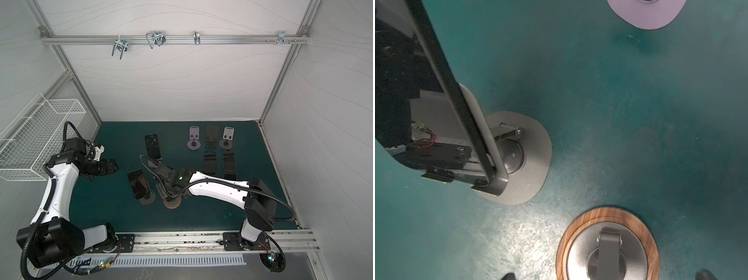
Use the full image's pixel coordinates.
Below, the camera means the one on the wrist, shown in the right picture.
Say whether the point at column 582, row 277 is located less than 0.42 meters from the camera that shot this. True or false?
true
Say whether the point at column 418, row 189 is located less than 0.18 meters from the camera that shot this. True or false?
false
Say whether the point at column 510, row 113 is located less than 0.1 meters from the camera that shot this. True or false?
false
Say whether the point at column 607, row 135 is located less than 0.32 meters from the camera that shot this. True or false?
true
Say whether the point at column 431, row 222 is located less than 0.2 meters from the camera that shot this. True or false?
false
Say whether the point at column 496, row 160 is located less than 0.3 meters from the camera that shot this. True or false?
true
